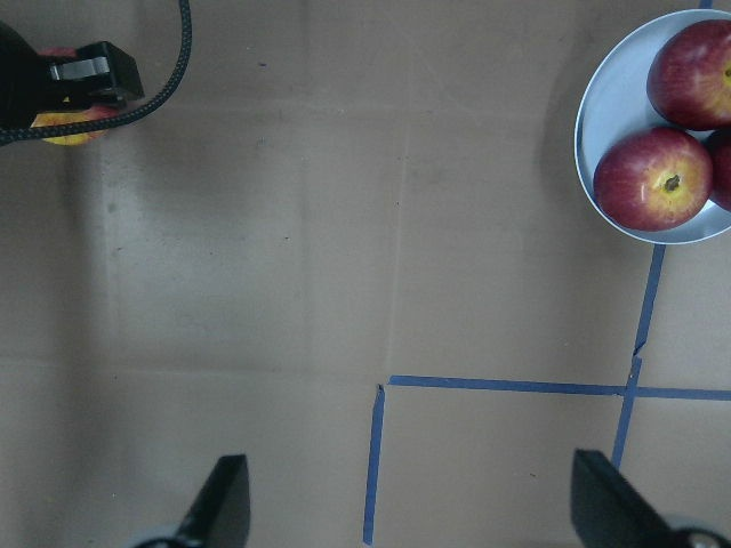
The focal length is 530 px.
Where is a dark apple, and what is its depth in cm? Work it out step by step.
Position in the image: (653, 179)
Opposite edges: (653, 128), (653, 230)
Apparent size = 230 - 128 = 102 px
Actual size ≈ 7.5 cm
Distance from the camera = focal length · actual size / apparent size = 530 · 7.5 / 102 = 39.0 cm
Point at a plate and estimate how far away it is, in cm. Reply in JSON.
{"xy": [615, 109], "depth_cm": 42.8}
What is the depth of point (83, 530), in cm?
53.2
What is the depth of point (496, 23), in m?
0.42
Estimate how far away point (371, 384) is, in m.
0.49
